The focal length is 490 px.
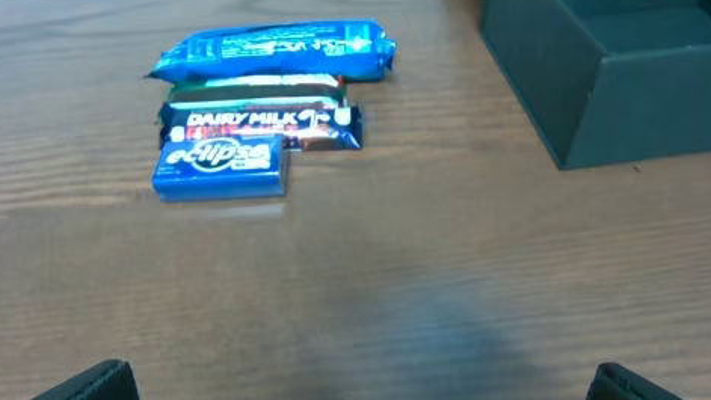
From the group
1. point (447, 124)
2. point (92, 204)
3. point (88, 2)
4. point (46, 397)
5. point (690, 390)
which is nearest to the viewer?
point (46, 397)

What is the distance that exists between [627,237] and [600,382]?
0.691 feet

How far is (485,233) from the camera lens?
0.915 feet

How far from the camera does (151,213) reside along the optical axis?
0.304m

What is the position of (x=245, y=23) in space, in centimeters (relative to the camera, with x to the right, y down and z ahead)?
(-10.4, -16.6, 46.6)

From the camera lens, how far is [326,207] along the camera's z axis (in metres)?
0.299

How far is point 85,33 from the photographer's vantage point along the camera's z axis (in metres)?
0.471

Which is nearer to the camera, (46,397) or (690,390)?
(46,397)

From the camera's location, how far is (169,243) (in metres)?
0.286

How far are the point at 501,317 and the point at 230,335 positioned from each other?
0.136m

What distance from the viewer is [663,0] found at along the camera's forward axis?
1.378 ft

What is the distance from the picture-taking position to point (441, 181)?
0.309 meters

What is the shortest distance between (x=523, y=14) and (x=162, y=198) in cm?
26.8

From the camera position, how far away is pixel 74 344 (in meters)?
0.244

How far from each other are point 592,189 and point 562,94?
60 mm

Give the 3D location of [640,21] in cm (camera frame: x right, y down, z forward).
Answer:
(24.1, -15.0, 41.4)

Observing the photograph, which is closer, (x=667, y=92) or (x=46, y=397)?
(x=46, y=397)

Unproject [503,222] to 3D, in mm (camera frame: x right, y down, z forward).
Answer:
(86, 13, 283)

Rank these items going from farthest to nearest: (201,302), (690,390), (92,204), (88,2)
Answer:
(88,2), (92,204), (201,302), (690,390)

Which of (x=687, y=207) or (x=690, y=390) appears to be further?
(x=687, y=207)

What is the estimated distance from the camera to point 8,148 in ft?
1.167

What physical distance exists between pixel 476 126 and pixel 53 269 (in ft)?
0.921
